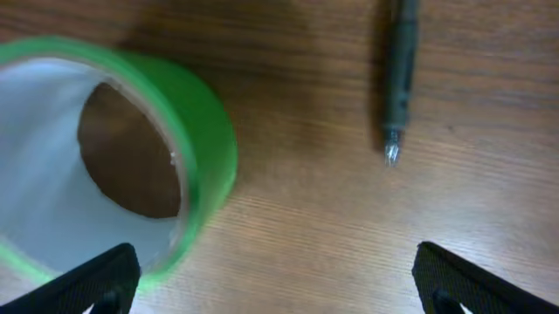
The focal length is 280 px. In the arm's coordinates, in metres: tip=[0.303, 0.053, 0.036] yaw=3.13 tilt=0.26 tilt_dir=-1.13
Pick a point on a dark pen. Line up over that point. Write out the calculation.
Dark pen: pixel (404, 20)
Where the gripper would land: (289, 202)
Error right in the image: about 0.047 m
Error up in the image: about 0.085 m
Image right, in the arm's axes = (cos(yaw), sin(yaw)) = (cos(3.13), sin(3.13)) = (-1.000, 0.012)
Image up, in the arm's axes = (-sin(yaw), cos(yaw)) = (-0.012, -1.000)
Move = error right * image right + error up * image up = 0.047 * (-1.000, 0.012) + 0.085 * (-0.012, -1.000) = (-0.048, -0.084) m
Goal = tip + move = (0.303, 0.053) + (-0.048, -0.084) = (0.255, -0.031) m
Distance to move = sqrt((-0.048)^2 + (-0.084)^2) = 0.097 m
Lined up before the move (within 0.02 m)? 0.097 >= 0.02, so no
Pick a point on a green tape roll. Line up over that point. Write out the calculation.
Green tape roll: pixel (68, 64)
Where the gripper would land: (289, 202)
Error right in the image: about -0.067 m
Error up in the image: about 0.062 m
Image right, in the arm's axes = (cos(yaw), sin(yaw)) = (cos(3.13), sin(3.13)) = (-1.000, 0.012)
Image up, in the arm's axes = (-sin(yaw), cos(yaw)) = (-0.012, -1.000)
Move = error right * image right + error up * image up = -0.067 * (-1.000, 0.012) + 0.062 * (-0.012, -1.000) = (0.066, -0.063) m
Goal = tip + move = (0.303, 0.053) + (0.066, -0.063) = (0.369, -0.010) m
Distance to move = sqrt(0.066^2 + (-0.063)^2) = 0.091 m
Lined up before the move (within 0.02 m)? 0.091 >= 0.02, so no
